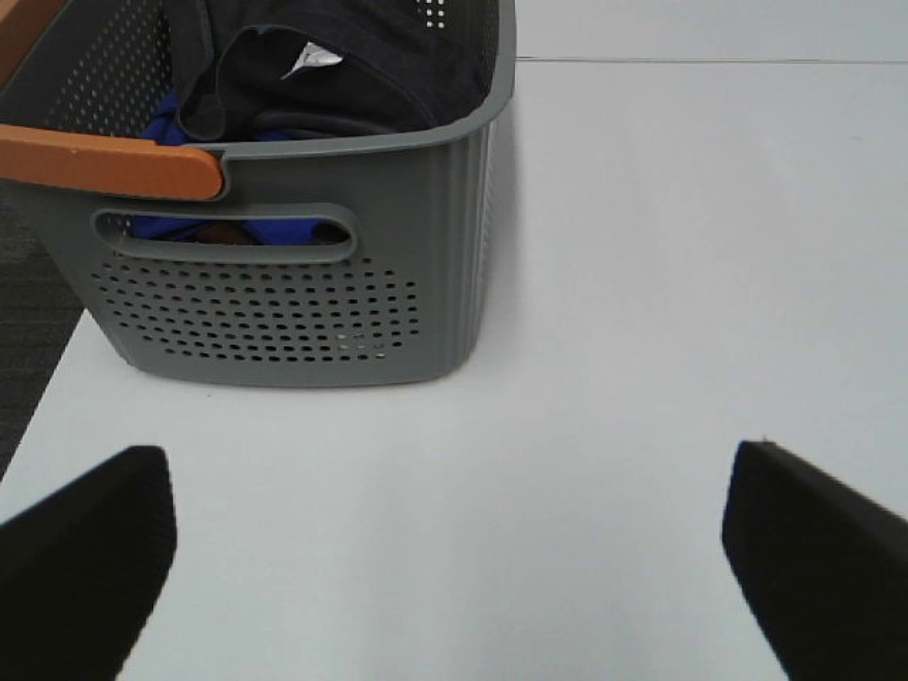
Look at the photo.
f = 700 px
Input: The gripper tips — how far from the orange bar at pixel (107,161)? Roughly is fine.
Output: 0.24 m from the fingertips.
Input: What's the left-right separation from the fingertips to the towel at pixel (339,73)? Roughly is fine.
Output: Just about 0.07 m to the left.
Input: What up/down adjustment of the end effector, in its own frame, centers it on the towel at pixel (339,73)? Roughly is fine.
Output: Approximately 0.05 m up.
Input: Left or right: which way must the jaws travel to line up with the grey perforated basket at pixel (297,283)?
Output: Left, judging by the image.
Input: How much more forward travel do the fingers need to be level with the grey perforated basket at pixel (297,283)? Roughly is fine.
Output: Looks like 0.23 m.
